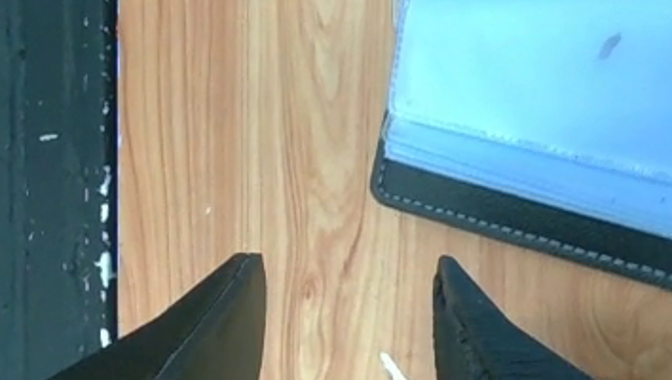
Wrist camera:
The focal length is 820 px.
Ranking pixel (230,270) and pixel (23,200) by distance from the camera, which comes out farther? Pixel (23,200)
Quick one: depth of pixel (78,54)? About 27.5 cm
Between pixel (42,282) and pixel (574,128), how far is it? About 19.5 cm
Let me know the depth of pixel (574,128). About 17.3 cm
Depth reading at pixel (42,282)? About 28.7 cm
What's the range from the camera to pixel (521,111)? About 17.9 cm
